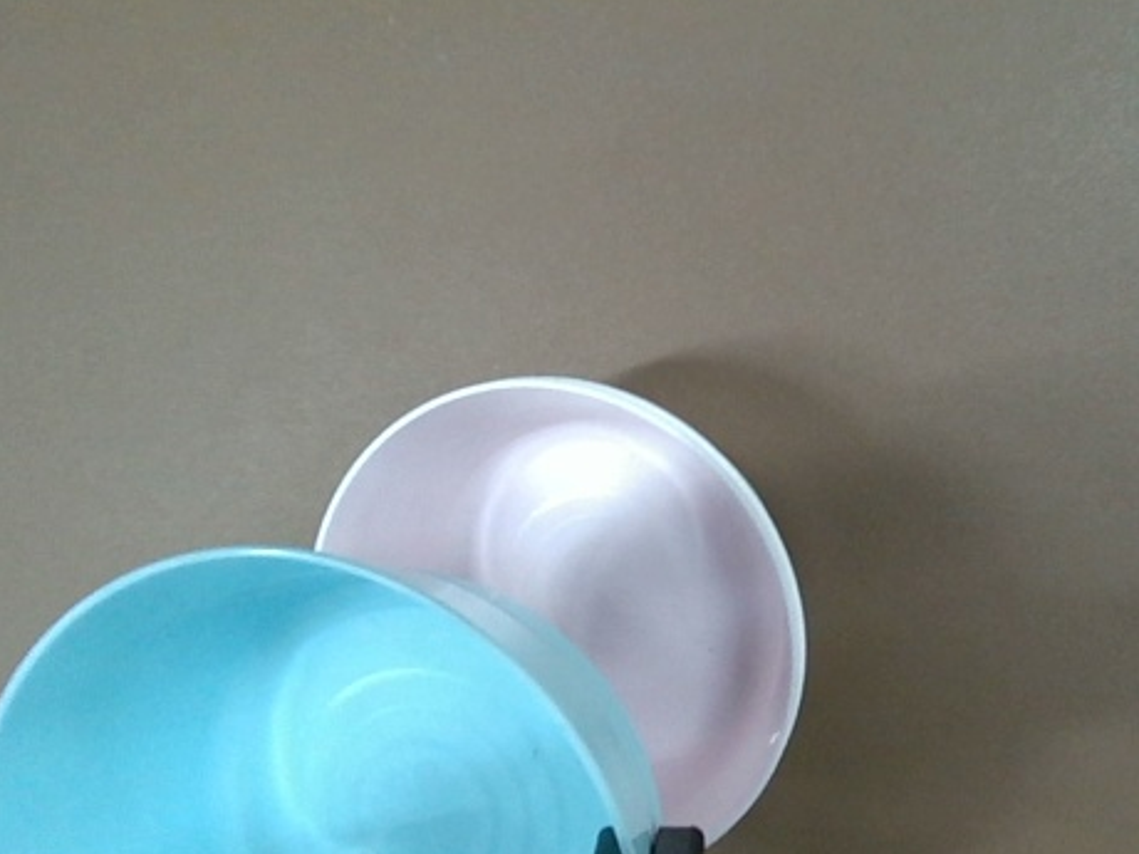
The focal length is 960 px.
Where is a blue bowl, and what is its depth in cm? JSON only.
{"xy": [288, 803], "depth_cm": 18.3}
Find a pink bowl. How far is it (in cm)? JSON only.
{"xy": [597, 577], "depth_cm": 26.0}
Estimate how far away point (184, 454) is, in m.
0.305
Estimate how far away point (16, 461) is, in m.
0.323
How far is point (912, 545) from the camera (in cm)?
25.1
